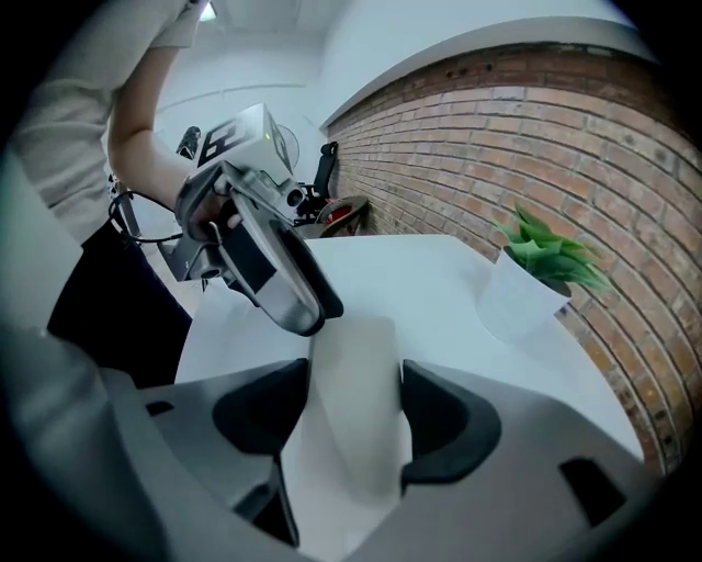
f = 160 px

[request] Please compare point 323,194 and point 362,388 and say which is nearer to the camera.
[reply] Point 362,388
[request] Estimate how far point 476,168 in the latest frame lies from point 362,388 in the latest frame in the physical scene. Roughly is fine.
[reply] 707mm
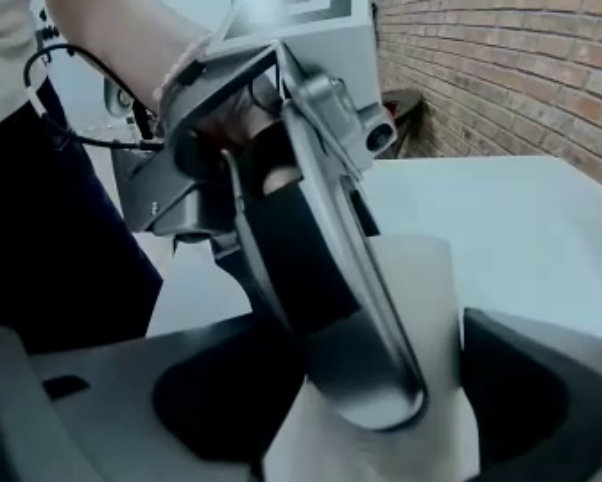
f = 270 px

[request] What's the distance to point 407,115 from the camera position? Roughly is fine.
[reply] 1032mm
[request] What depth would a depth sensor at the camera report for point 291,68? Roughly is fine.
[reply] 97mm
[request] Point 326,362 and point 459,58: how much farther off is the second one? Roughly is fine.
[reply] 646mm
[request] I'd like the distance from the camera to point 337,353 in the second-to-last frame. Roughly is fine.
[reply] 94mm
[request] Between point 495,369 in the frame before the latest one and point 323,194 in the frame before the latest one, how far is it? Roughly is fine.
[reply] 2199mm
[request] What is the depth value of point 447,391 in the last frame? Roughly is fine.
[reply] 64mm
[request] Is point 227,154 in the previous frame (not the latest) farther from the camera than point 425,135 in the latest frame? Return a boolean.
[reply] False
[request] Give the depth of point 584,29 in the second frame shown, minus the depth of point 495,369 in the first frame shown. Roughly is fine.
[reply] 105mm
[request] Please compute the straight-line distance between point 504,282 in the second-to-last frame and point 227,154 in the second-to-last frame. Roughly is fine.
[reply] 289mm
